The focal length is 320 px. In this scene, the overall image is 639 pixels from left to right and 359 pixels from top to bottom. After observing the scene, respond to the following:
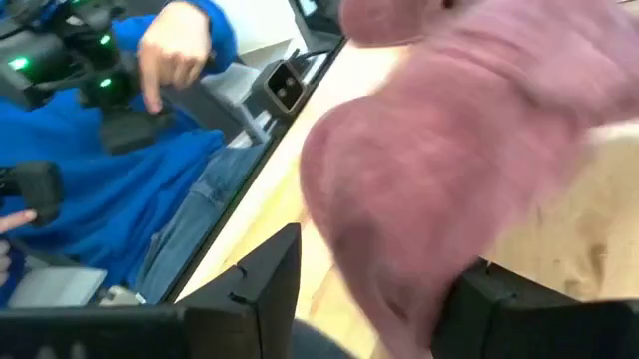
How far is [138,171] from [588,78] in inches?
27.28

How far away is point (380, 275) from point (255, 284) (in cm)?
4.4

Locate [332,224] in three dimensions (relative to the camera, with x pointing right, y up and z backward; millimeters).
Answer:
(3, -14, -105)

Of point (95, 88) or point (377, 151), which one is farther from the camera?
point (95, 88)

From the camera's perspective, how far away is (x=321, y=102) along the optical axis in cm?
35.8

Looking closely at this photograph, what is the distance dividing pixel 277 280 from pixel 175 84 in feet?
1.558

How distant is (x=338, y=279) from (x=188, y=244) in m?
0.486

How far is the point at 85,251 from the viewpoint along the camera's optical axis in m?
0.636

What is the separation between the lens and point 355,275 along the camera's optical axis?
3.97 inches

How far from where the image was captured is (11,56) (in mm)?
327

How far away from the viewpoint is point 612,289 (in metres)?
0.135

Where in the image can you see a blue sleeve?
[222, 38]

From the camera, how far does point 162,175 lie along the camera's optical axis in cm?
66.1

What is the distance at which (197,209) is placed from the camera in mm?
642

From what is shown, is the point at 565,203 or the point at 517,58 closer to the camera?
the point at 517,58

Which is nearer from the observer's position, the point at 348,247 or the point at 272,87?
the point at 348,247

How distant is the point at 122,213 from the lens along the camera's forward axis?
0.627m

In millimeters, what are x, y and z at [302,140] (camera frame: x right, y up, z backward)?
(-23, 42, -333)
